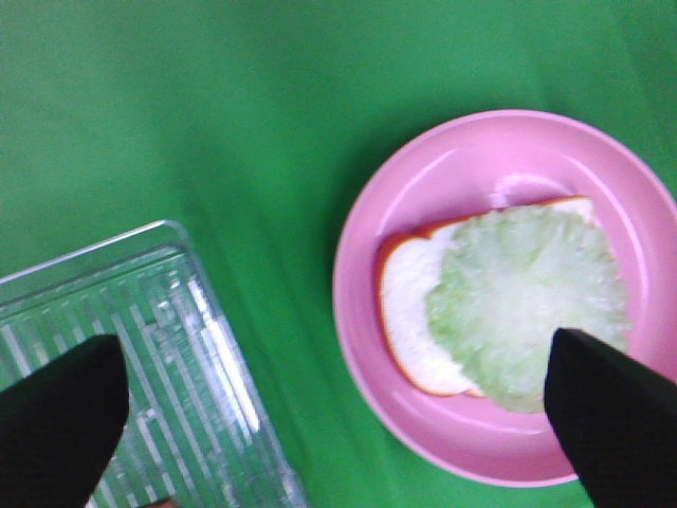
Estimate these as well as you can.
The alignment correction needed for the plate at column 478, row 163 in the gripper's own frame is 0.087 m right and 0.000 m up.
